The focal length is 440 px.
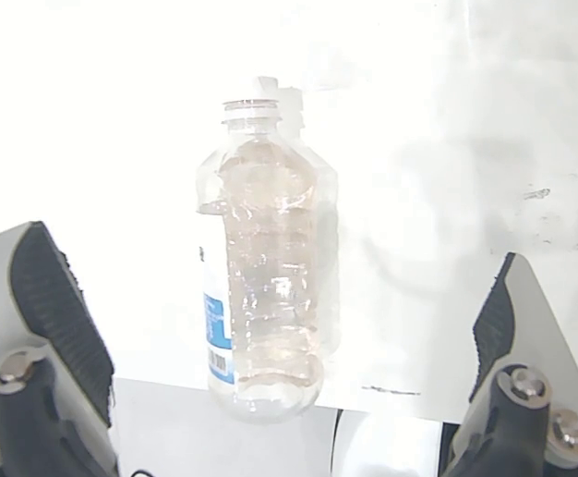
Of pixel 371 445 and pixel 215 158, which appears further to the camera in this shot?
pixel 371 445

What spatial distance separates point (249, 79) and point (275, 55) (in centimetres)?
2.0

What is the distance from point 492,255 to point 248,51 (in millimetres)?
182

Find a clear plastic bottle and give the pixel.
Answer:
(266, 225)

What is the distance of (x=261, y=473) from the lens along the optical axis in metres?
1.092

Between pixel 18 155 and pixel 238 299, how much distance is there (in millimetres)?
196

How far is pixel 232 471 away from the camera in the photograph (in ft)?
3.632

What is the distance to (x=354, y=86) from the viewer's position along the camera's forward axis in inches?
9.66

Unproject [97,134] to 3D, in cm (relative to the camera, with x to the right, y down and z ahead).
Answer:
(-12.4, -6.7, 28.2)

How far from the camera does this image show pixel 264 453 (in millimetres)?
1080

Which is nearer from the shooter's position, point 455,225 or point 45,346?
point 45,346

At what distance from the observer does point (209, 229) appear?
0.723ft

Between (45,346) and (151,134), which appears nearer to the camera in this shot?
(45,346)

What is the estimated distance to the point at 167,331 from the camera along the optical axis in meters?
0.305

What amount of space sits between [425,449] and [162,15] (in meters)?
0.581

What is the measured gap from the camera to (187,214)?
282 mm

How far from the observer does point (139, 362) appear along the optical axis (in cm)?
31.7

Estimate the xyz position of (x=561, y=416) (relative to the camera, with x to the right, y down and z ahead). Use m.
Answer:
(0.056, 0.037, 0.090)
